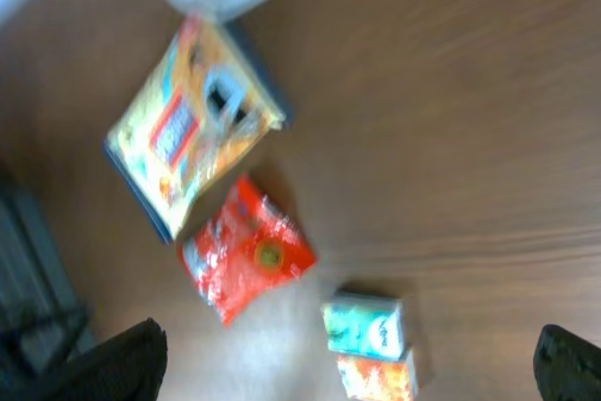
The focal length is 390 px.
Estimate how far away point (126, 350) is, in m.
0.079
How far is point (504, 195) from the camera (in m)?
0.302
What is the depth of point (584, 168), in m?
0.273
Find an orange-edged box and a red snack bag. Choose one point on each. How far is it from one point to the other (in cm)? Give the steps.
Orange-edged box: pixel (380, 381), depth ~ 37.6 cm
Red snack bag: pixel (248, 254), depth ~ 39.5 cm
Difference across the image ~ 18.1 cm
Depth difference = 39.5 - 37.6 = 1.9 cm
Straight-line distance = sqrt(difference across the image**2 + depth difference**2) = sqrt(18.1**2 + 1.9**2) = 18.2 cm
